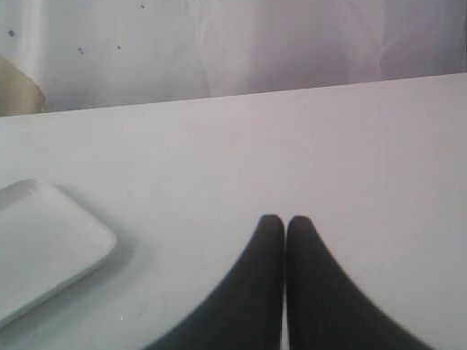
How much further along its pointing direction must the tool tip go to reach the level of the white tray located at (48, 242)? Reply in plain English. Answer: That'd be 293 millimeters.
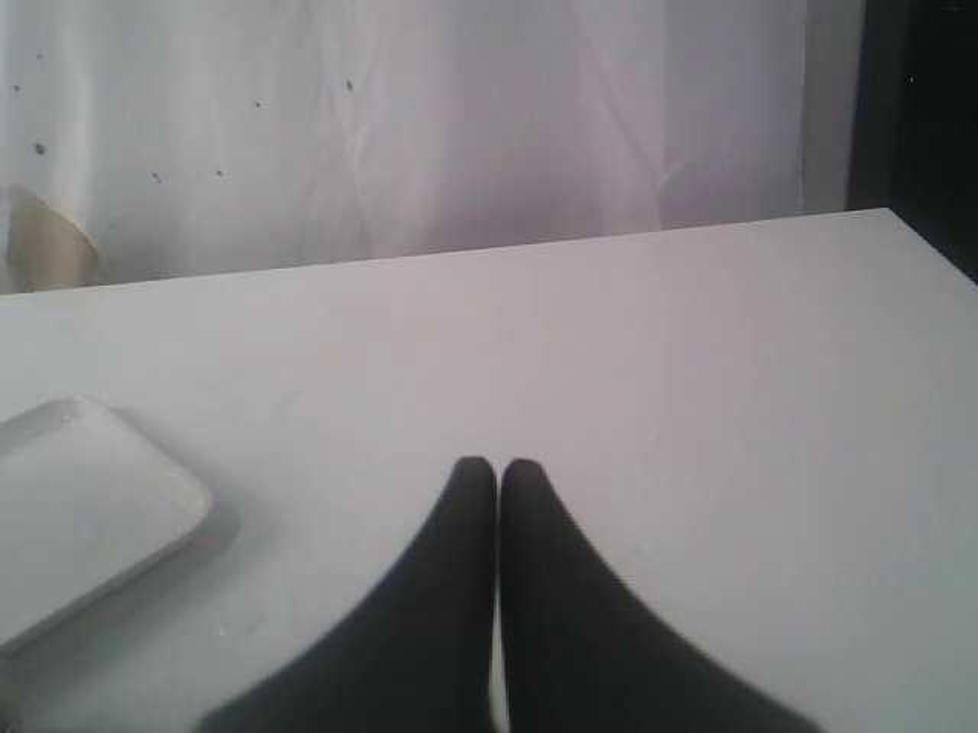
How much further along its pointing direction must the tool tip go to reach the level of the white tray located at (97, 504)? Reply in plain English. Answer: That'd be 294 millimeters.
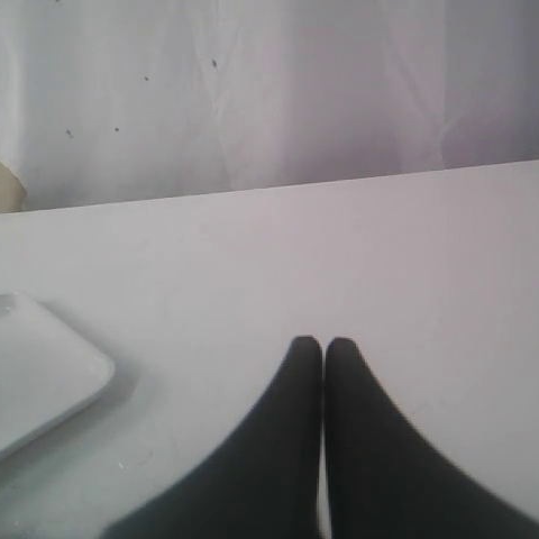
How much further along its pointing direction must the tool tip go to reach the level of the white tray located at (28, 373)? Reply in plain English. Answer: That'd be 292 millimeters.
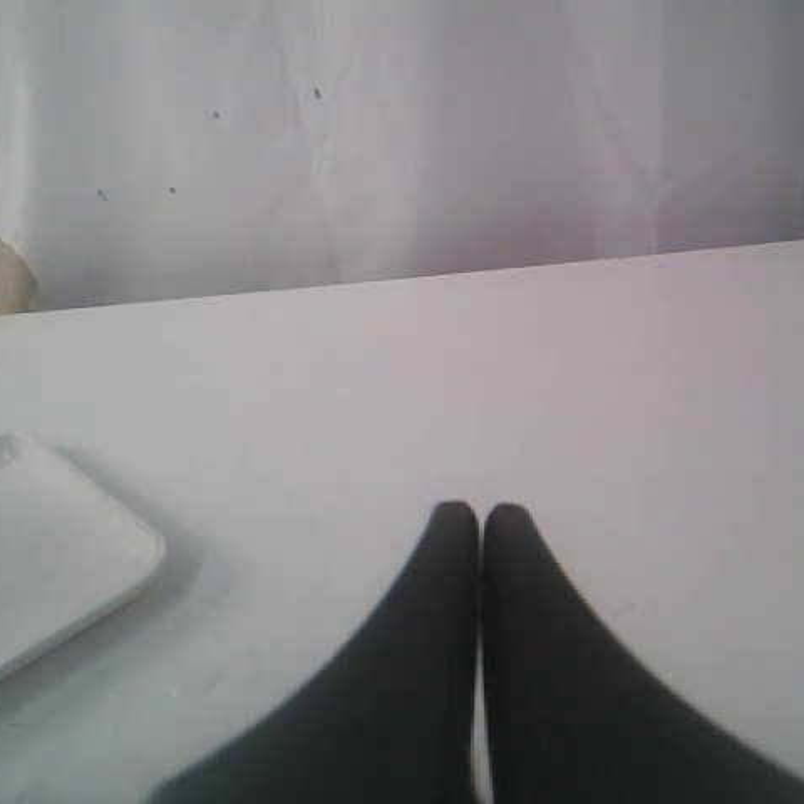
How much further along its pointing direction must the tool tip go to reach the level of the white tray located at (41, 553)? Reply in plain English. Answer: That'd be 292 millimeters.
